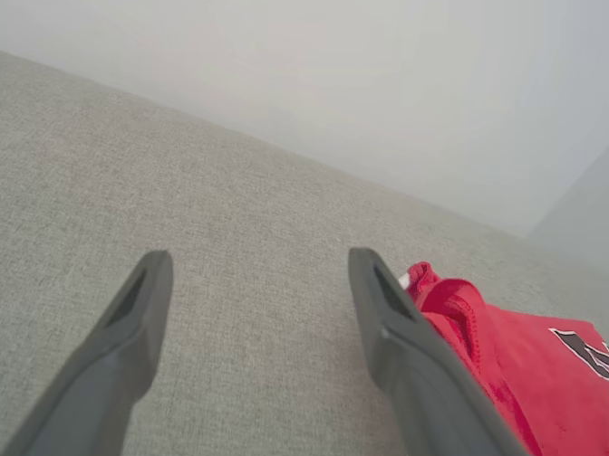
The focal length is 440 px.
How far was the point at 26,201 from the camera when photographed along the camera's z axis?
260mm

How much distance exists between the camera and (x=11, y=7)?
54.5 centimetres

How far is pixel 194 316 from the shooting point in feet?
0.813

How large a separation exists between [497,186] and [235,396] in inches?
27.72

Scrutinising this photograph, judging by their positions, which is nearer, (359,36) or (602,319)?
(602,319)

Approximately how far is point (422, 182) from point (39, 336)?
677 millimetres

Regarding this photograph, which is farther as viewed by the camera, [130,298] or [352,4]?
[352,4]

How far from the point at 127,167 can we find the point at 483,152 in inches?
24.23

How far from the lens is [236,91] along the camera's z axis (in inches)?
25.54

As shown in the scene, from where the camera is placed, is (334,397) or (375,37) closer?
(334,397)

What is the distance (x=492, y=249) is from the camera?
0.493 m

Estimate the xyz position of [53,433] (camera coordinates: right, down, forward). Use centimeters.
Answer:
(-3.6, 3.0, 6.0)

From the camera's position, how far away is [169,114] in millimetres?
448

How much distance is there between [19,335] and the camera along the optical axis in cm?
19.9

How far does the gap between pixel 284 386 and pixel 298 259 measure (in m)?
0.104

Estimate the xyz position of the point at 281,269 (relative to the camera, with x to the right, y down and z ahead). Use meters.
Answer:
(-0.016, 0.029, 0.307)

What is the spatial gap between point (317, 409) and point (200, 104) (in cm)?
52.5

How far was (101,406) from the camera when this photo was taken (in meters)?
0.067

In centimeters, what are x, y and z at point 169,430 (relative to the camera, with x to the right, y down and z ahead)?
(-6.2, 9.3, 20.0)

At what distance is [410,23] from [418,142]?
18.7 cm

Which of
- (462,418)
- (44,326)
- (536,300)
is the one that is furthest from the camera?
(536,300)

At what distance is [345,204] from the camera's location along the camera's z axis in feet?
1.406

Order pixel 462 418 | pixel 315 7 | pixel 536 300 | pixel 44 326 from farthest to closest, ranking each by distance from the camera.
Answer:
pixel 315 7 → pixel 536 300 → pixel 44 326 → pixel 462 418
